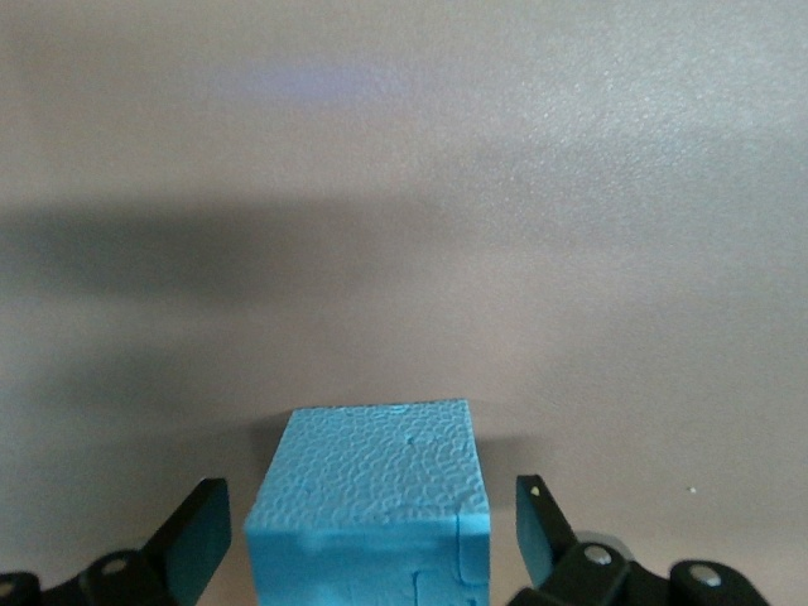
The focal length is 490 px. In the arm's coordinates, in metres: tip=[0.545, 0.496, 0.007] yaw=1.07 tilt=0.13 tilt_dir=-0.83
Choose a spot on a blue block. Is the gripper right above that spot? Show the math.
Blue block: at (369, 499)
Going straight down, the gripper lands at: (377, 468)
Gap right in the picture ≈ 0.003 m
Gap up in the picture ≈ 0.022 m (measured parallel to the ground, though from here the point appears below the landing spot)
Picture right, in the arm's axes = (cos(yaw), sin(yaw)) = (cos(1.07), sin(1.07)) = (0.480, 0.877)
Picture up, in the arm's axes = (-sin(yaw), cos(yaw)) = (-0.877, 0.480)
Move = gap right * picture right + gap up * picture up = 0.003 * (0.480, 0.877) + 0.022 * (-0.877, 0.480) = (-0.018, 0.013) m
New position = tip + move = (0.545, 0.496) + (-0.018, 0.013) = (0.527, 0.509) m
Length of the move = sqrt((-0.018)^2 + 0.013^2) = 0.022 m
Lined up (within 0.02 m)? 0.022 >= 0.02, so no
